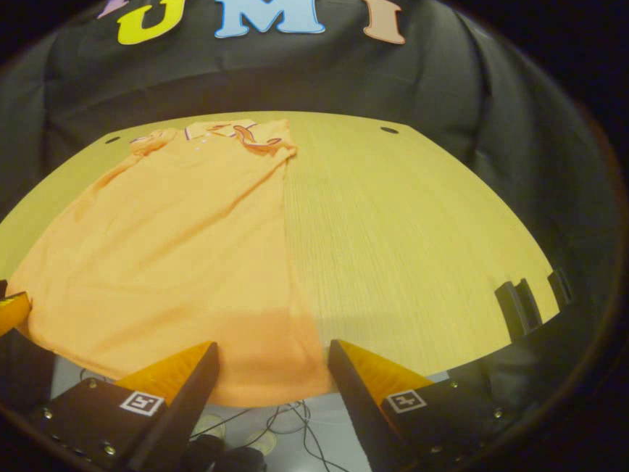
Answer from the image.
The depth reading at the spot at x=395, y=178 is 13.7 in.
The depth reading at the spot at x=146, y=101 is 19.8 in.
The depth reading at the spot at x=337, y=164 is 13.9 in.
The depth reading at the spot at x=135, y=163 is 12.1 in.
